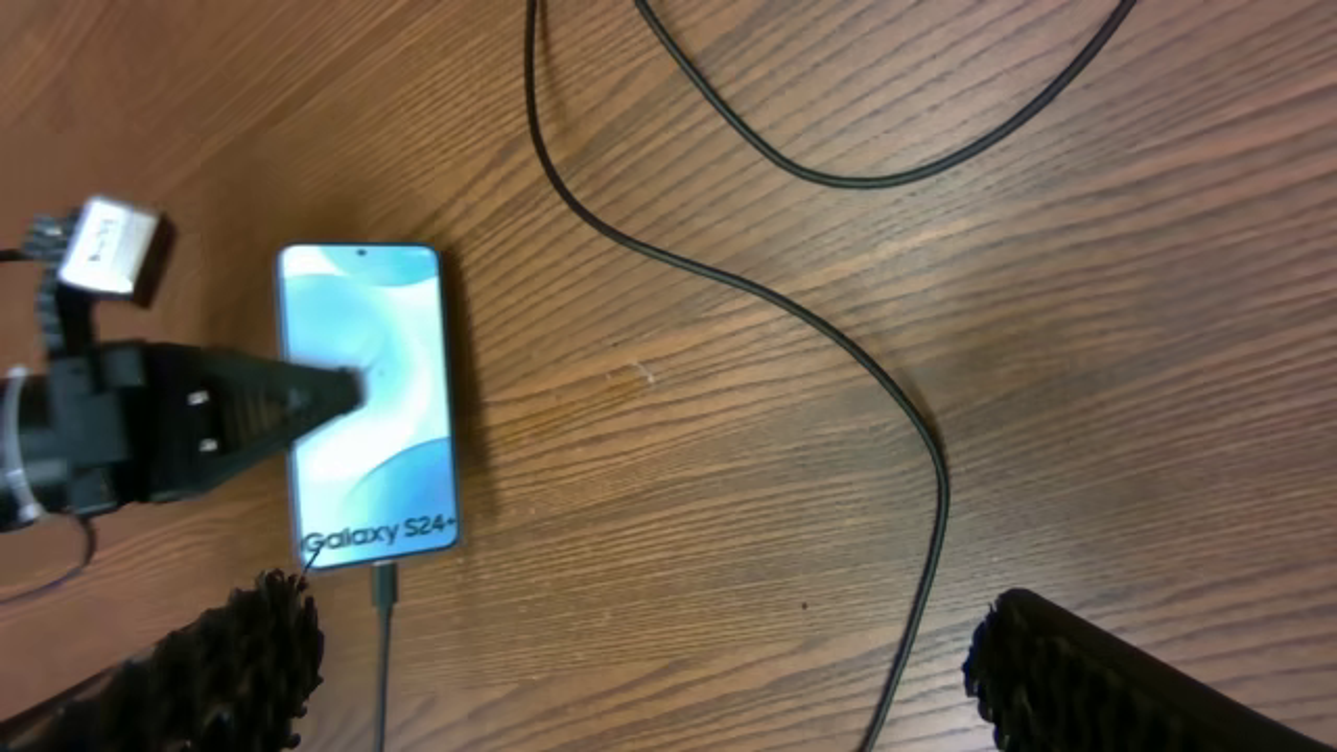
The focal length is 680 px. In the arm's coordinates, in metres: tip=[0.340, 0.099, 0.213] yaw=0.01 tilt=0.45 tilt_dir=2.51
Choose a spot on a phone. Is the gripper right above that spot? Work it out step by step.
Phone: at (360, 291)
Where the gripper would land: (848, 377)
Gap right in the image ≈ -0.232 m
Gap up in the image ≈ 0.035 m
Image right, in the arm's axes = (cos(yaw), sin(yaw)) = (cos(0.01), sin(0.01)) = (1.000, 0.010)
Image up, in the arm's axes = (-sin(yaw), cos(yaw)) = (-0.010, 1.000)
Move = gap right × image right + gap up × image up = -0.232 × (1.000, 0.010) + 0.035 × (-0.010, 1.000) = (-0.232, 0.033) m
Target = tip + move = (0.340, 0.099) + (-0.232, 0.033) = (0.108, 0.132) m
Length of the move = √((-0.232)² + 0.033²) = 0.234 m
Lined up (within 0.02 m)? 0.234 ≥ 0.02, so no
